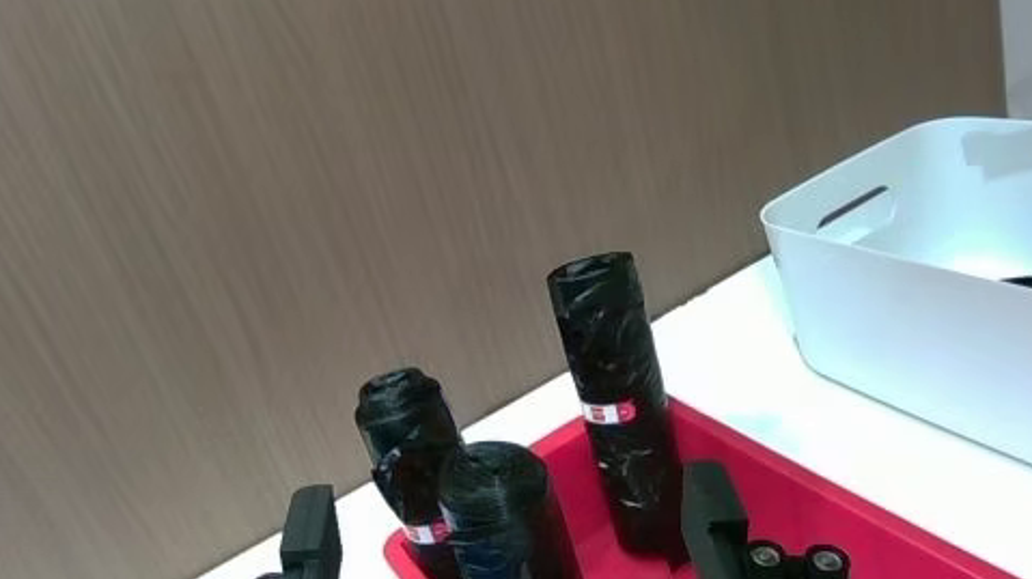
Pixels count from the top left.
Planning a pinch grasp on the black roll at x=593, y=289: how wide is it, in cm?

4.4 cm

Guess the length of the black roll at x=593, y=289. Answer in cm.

16.2 cm

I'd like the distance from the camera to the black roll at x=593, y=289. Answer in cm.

41.9 cm

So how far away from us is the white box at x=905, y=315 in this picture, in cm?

47.2 cm

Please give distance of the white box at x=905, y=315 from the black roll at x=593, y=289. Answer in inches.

7.5 in

